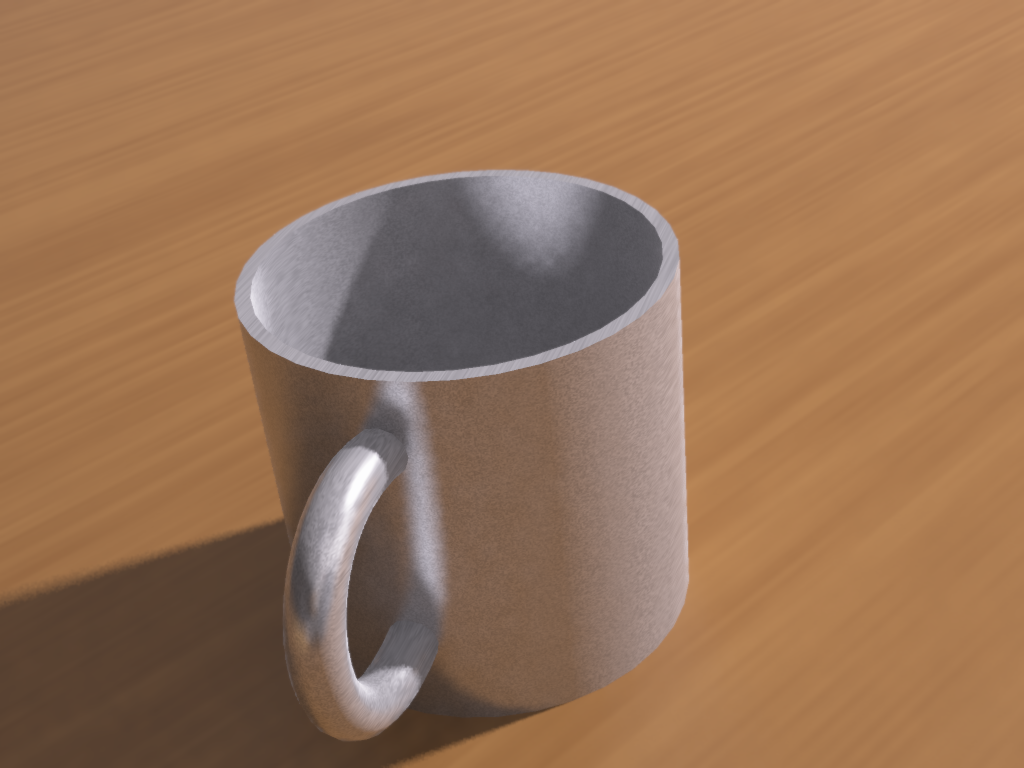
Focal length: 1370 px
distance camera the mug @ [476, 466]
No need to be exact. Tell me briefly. The mug @ [476, 466] sits about 23 centimeters away.
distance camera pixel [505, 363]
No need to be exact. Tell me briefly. Pixel [505, 363] sits about 23 centimeters away.
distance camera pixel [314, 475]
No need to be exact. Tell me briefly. Pixel [314, 475] sits about 25 centimeters away.
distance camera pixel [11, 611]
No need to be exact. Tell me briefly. Pixel [11, 611] sits about 30 centimeters away.
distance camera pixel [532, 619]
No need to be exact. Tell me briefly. Pixel [532, 619] sits about 25 centimeters away.
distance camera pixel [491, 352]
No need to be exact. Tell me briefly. Pixel [491, 352] sits about 31 centimeters away.
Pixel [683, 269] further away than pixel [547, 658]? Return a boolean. True
